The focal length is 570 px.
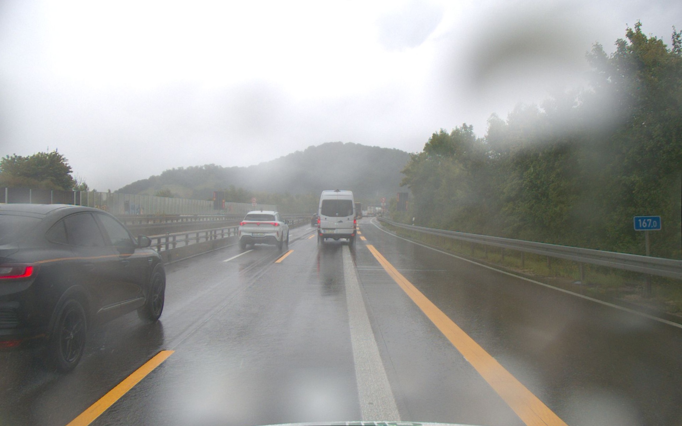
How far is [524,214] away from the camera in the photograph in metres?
27.6

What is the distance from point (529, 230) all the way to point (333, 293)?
970 centimetres

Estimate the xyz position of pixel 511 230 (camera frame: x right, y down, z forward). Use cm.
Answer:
(838, 102, 2913)

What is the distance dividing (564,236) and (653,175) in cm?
632

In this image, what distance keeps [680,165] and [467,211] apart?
79.2 ft

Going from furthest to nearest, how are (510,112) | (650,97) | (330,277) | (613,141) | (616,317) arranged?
(510,112), (330,277), (613,141), (650,97), (616,317)

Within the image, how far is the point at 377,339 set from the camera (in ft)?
23.6

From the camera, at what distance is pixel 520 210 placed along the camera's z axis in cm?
2791

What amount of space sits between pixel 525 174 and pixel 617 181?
8257 mm

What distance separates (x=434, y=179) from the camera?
5748 centimetres

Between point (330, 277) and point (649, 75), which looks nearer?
point (649, 75)

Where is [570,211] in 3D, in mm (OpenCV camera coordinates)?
(7991, 72, 20490)

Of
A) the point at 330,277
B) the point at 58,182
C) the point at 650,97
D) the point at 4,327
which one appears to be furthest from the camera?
the point at 58,182

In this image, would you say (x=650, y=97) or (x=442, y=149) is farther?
(x=442, y=149)

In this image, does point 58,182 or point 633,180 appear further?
point 58,182

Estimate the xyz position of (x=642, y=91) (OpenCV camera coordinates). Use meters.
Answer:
(8.45, -3.22, 16.40)

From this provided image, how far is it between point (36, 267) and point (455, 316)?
580cm

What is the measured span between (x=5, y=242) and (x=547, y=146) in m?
23.8

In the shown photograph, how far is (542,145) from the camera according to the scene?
25.3 metres

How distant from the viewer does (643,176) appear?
687 inches

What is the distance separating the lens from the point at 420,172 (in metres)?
59.8

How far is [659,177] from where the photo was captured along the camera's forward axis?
16.5 meters

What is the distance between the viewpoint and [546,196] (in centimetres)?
2498
